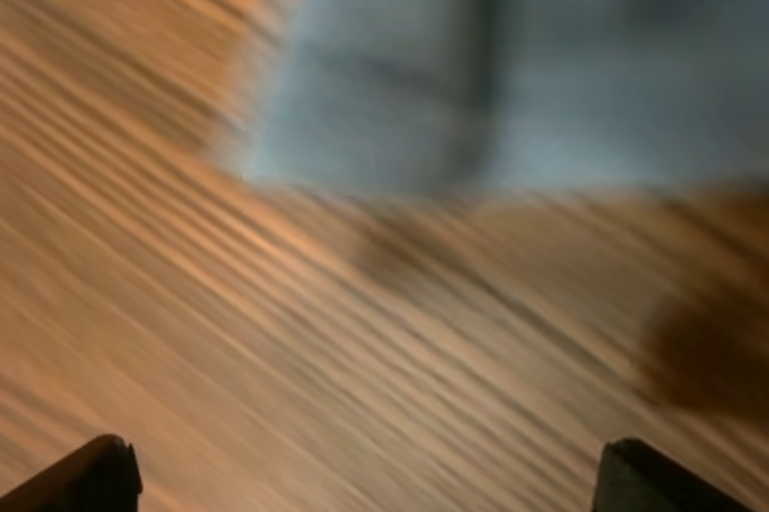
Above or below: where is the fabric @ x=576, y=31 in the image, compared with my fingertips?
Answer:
above
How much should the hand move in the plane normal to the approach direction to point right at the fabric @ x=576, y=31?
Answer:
right: 0.030 meters, up: 0.058 meters
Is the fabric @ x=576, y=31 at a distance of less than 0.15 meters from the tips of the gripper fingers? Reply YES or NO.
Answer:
YES
